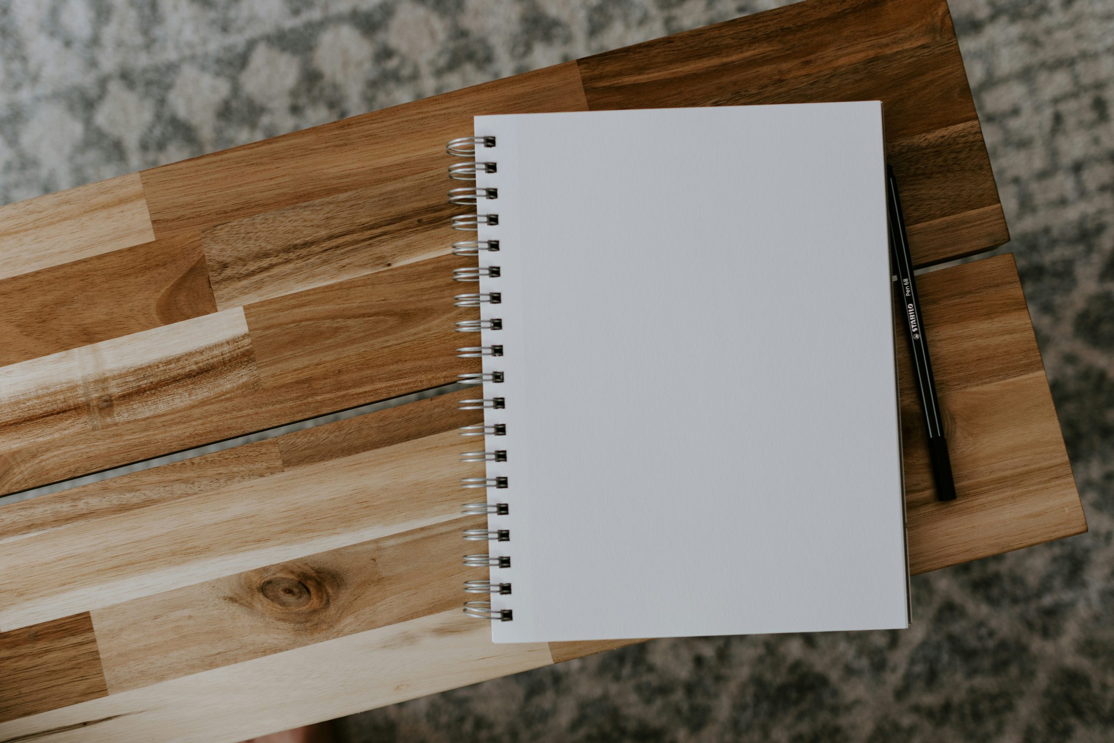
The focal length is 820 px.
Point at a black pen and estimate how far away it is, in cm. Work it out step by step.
Location: (919, 345)
Edge pixels: (886, 168), (946, 499)
Size in the image = √((946 - 886)² + (499 - 168)²) = 336 px
Actual size ≈ 16.6 cm
Distance from the camera = focal length · actual size / size in the image = 820 · 16.6 / 336 = 40.5 cm
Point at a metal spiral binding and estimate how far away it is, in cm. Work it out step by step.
Location: (478, 351)
Edge pixels: (471, 137), (488, 618)
Size in the image = √((488 - 471)² + (618 - 137)²) = 481 px
Actual size ≈ 23.5 cm
Distance from the camera = focal length · actual size / size in the image = 820 · 23.5 / 481 = 40.1 cm
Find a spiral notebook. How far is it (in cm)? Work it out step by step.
Location: (681, 373)
Edge pixels: (663, 110), (699, 632)
Size in the image = √((699 - 663)² + (632 - 110)²) = 523 px
Actual size ≈ 24.8 cm
Distance from the camera = focal length · actual size / size in the image = 820 · 24.8 / 523 = 38.9 cm
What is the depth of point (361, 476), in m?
0.414
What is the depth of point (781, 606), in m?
0.385
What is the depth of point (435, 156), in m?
0.417
